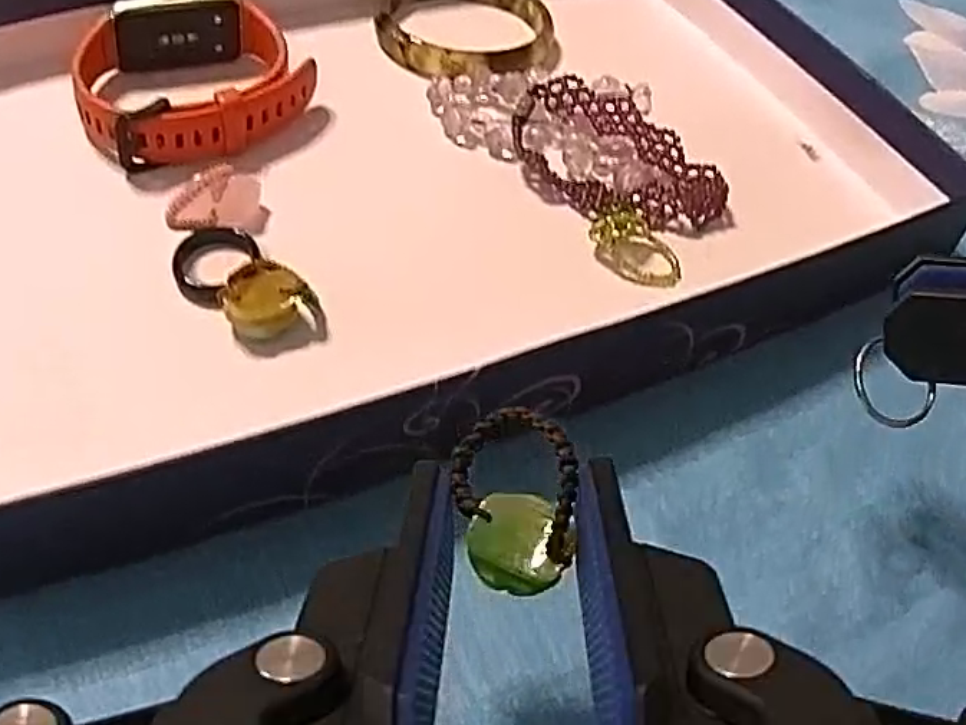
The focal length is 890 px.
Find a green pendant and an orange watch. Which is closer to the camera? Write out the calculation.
Green pendant: pixel (510, 546), depth ≈ 12.4 cm
Orange watch: pixel (175, 27), depth ≈ 25.3 cm
Comparison: 12.4 < 25.3
Closer: green pendant
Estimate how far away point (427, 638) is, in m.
0.09
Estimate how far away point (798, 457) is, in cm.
19.5
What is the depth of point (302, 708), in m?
0.07
